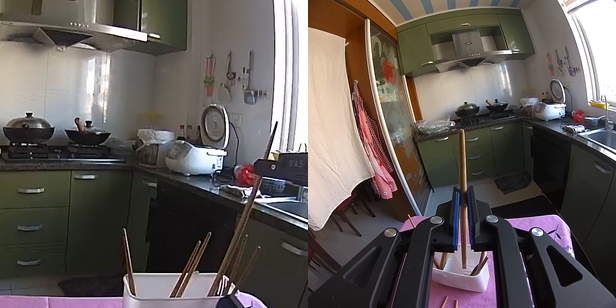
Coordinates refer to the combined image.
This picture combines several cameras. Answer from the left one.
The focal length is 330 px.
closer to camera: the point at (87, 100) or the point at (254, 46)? point at (254, 46)
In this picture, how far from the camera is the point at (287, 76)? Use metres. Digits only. 1.86
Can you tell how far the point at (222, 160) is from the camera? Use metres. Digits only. 1.87
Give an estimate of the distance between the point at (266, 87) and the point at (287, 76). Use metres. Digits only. 0.16
